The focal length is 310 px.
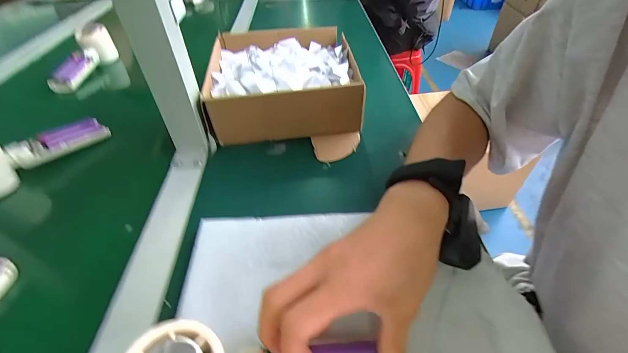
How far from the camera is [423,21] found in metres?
1.231

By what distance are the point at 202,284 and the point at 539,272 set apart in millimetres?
322

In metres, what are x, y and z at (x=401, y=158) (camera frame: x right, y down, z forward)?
(0.112, -0.023, 0.393)

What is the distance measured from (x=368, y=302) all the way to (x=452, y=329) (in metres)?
0.099

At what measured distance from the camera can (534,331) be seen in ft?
0.760

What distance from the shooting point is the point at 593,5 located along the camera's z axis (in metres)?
0.201

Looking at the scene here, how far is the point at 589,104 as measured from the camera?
0.228 meters

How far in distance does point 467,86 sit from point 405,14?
3.307 ft

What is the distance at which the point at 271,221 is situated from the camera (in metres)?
0.306

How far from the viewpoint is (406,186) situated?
249 millimetres

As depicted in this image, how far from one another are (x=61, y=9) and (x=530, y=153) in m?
1.323

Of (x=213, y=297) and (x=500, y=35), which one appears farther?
(x=500, y=35)

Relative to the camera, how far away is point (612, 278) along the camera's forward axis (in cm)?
18.6

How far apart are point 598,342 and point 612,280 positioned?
0.050 m

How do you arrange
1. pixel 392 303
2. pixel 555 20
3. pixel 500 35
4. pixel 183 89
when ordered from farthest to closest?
pixel 500 35 > pixel 183 89 > pixel 555 20 > pixel 392 303

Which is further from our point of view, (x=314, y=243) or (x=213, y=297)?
(x=314, y=243)

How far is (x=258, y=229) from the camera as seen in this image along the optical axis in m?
0.302

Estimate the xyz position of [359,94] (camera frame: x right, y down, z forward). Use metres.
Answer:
(0.056, -0.102, 0.379)

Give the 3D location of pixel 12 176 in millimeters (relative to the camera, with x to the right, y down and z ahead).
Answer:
(-368, 0, 373)

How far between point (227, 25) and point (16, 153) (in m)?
0.986

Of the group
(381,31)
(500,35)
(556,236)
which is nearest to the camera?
(556,236)

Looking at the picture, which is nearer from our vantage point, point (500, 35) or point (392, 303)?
point (392, 303)

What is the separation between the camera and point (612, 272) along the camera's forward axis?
187mm
